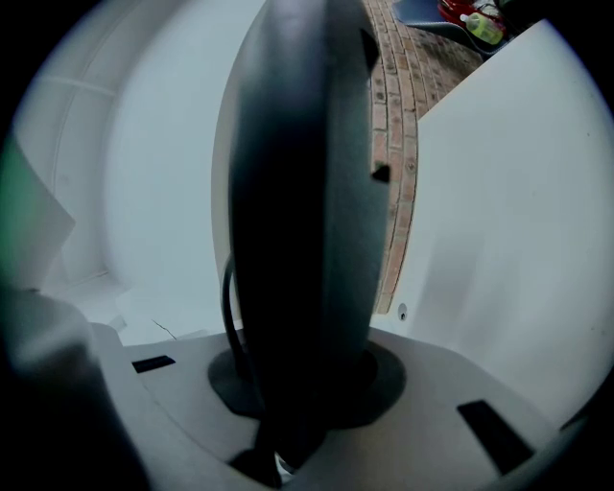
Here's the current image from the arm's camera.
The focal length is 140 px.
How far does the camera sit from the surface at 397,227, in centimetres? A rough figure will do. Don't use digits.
thirty-seven centimetres
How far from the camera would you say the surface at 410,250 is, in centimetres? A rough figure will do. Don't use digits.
thirty-four centimetres
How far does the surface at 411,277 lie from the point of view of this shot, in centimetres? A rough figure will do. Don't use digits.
thirty-three centimetres
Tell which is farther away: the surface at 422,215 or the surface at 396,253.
the surface at 396,253
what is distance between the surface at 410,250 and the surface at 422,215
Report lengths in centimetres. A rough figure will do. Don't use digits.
ten centimetres
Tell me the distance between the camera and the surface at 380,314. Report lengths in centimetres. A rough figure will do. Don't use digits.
forty-two centimetres
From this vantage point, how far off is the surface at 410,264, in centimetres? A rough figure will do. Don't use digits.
thirty-four centimetres
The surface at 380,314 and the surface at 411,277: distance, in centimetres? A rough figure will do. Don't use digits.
seventeen centimetres
